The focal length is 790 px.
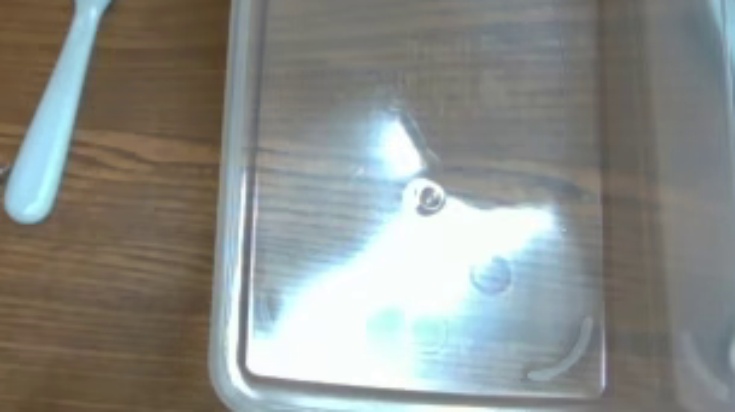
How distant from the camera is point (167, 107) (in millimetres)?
350

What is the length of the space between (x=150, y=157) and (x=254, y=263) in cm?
6.7

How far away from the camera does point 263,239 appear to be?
0.345 meters

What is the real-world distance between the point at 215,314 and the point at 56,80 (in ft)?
0.534

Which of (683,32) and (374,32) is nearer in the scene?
(683,32)

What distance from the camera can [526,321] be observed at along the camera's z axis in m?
0.358

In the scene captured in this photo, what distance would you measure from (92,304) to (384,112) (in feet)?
0.518

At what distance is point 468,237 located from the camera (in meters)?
0.362

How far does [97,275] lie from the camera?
12.91 inches

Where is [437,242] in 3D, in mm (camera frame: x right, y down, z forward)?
(30, 16, 359)

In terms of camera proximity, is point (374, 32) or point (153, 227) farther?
point (374, 32)

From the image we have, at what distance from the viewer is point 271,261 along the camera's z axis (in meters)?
0.344

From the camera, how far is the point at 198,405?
32.4 cm

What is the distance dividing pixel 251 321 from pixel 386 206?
80mm

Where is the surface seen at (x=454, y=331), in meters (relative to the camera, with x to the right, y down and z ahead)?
(0.036, 0.055, 0.352)

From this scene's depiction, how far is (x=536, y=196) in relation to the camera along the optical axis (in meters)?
0.372

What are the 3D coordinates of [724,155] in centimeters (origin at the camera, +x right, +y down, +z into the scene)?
(12.7, -1.8, 30.2)

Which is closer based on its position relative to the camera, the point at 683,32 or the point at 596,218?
the point at 683,32

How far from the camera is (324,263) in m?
0.348

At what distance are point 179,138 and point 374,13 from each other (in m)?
0.112

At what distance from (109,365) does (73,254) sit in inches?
1.99
